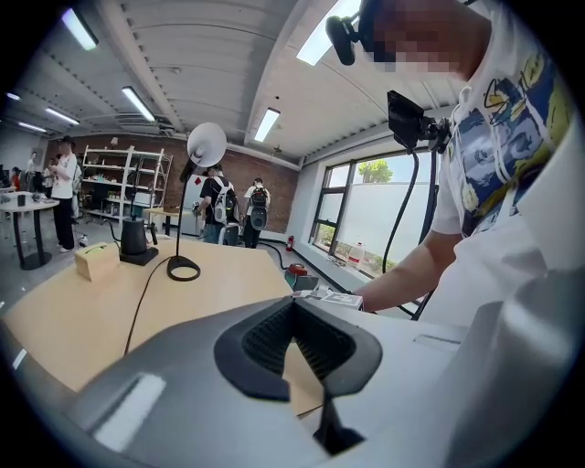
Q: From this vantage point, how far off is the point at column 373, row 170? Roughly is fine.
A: 233 centimetres or so.
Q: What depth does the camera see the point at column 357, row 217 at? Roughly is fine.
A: Maybe 257 centimetres.
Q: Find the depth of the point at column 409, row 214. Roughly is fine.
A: 166 centimetres or so.
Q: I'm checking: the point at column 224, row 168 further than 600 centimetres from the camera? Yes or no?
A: no
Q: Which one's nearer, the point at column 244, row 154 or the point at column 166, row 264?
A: Closer: the point at column 166, row 264
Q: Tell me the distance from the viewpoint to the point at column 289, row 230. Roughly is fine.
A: The depth is 445 centimetres.
